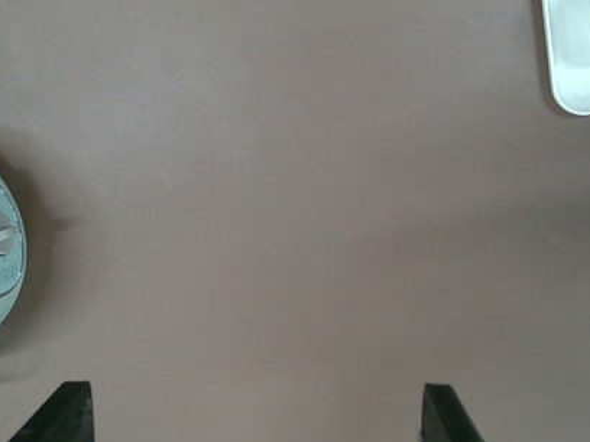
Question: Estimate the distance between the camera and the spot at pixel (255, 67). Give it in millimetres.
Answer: 567 millimeters

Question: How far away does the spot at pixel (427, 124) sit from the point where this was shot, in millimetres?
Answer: 575 millimeters

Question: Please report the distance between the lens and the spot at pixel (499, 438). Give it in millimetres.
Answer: 635 millimeters

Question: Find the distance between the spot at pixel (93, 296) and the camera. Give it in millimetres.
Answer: 612 millimeters

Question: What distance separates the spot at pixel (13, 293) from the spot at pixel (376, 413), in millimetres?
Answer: 406 millimeters

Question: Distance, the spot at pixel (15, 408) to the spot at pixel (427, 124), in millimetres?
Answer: 554 millimeters

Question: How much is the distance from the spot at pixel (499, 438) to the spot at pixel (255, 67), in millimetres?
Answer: 488 millimeters

